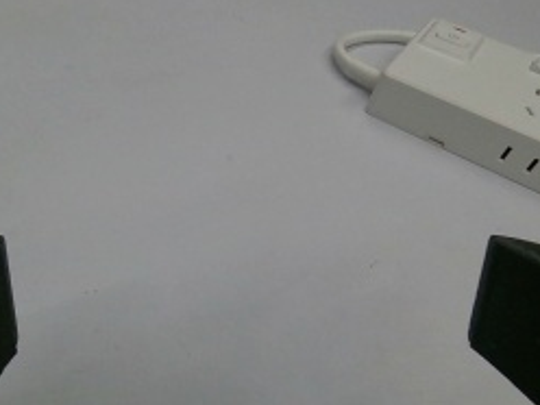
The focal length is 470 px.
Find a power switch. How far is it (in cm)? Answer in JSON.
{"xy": [449, 38], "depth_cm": 26.5}
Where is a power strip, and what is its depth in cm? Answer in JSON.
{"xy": [536, 114], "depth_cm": 22.9}
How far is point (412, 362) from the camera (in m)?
0.163
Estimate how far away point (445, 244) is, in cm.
20.0
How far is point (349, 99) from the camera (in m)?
0.262
